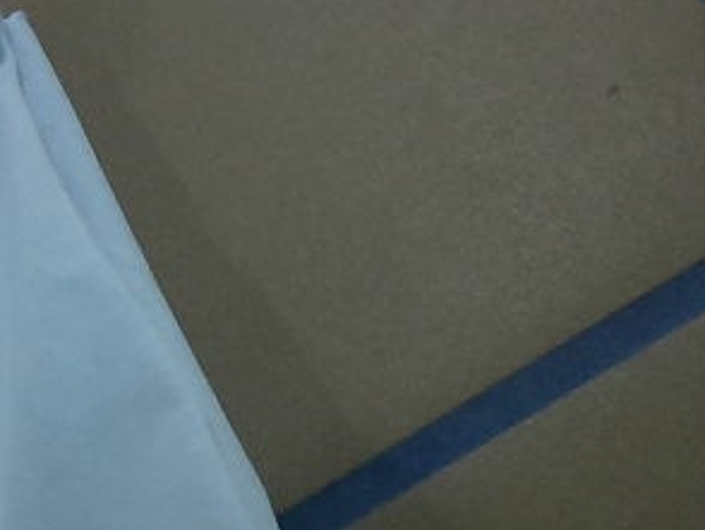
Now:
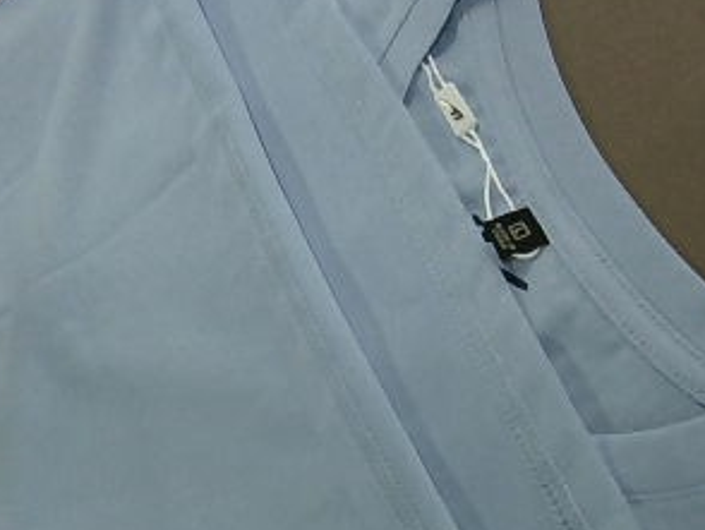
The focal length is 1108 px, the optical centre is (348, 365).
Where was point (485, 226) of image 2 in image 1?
out of view
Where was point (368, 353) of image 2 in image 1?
out of view
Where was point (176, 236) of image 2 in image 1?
out of view
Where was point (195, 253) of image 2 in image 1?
out of view
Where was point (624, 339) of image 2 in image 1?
out of view
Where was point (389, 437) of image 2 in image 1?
out of view
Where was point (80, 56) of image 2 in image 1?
out of view
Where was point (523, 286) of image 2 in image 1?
out of view
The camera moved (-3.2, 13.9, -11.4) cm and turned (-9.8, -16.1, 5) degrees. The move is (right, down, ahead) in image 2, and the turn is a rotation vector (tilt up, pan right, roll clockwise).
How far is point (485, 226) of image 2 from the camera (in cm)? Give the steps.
In image 1: out of view, so can't triangulate
Estimated depth ≈ 32.9 cm
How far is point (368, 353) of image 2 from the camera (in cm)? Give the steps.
In image 1: out of view, so can't triangulate
Estimated depth ≈ 34.7 cm
